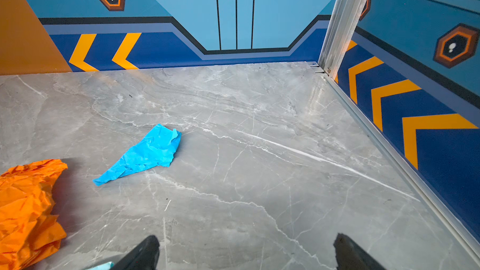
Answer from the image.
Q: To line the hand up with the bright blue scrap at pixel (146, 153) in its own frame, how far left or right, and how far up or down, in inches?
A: left 4.7 in, down 0.9 in
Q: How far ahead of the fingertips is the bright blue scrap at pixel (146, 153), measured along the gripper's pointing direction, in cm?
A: 12.9 cm
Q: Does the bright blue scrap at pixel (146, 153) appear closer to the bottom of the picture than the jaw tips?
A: no
